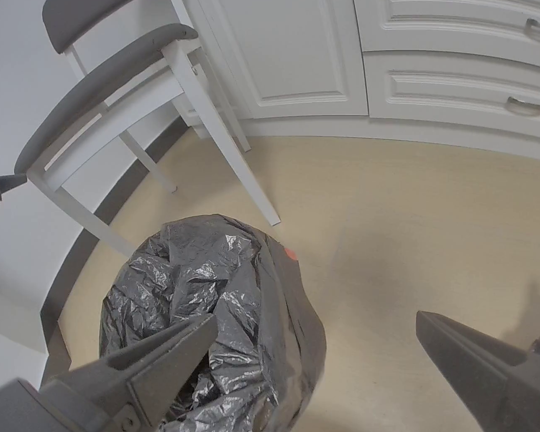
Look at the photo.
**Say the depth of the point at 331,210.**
49.0 cm

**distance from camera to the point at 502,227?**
28.6 cm

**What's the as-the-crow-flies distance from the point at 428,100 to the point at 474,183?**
23.0 cm

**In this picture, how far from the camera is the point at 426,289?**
30.8 cm

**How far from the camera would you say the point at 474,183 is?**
36.5 cm

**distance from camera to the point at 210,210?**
66.2 cm

